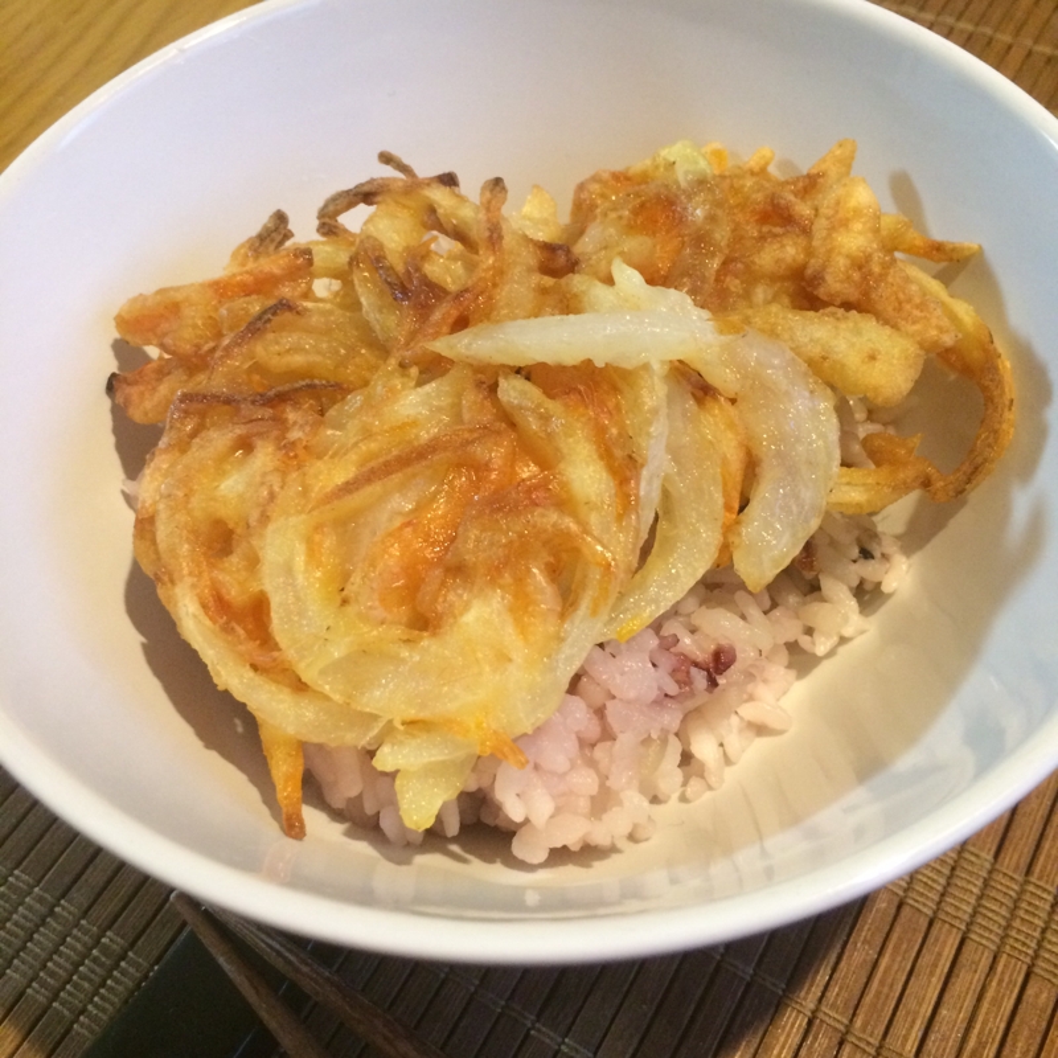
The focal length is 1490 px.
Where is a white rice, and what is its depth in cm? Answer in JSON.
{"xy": [650, 705], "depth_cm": 23.8}
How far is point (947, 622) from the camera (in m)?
0.233
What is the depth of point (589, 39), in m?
0.283
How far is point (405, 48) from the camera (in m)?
0.283
